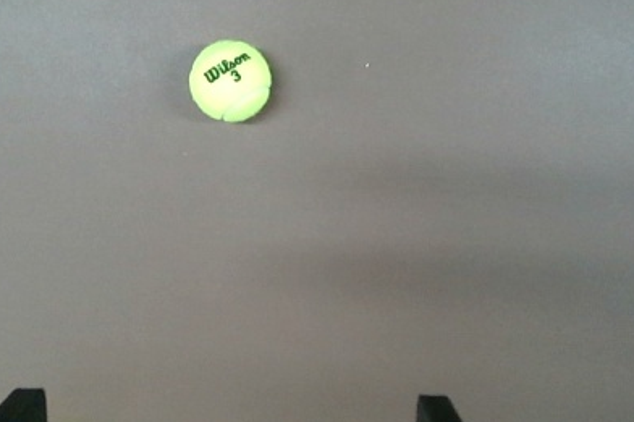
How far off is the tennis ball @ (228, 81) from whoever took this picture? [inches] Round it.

about 20 inches

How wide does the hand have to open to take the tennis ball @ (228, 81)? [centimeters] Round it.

about 7 centimeters

